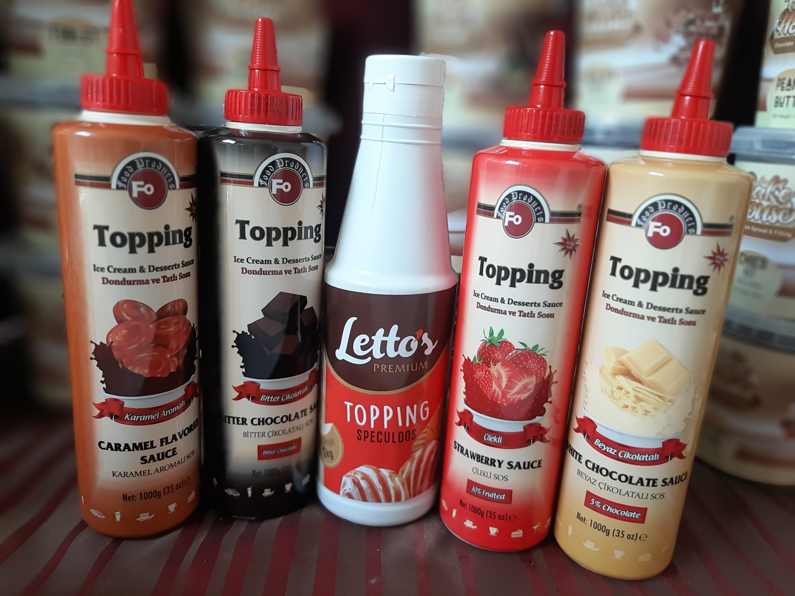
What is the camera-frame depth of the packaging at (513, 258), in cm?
33.7
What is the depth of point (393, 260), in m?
0.334
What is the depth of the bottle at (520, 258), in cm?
33.7
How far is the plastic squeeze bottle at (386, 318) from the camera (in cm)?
37.5
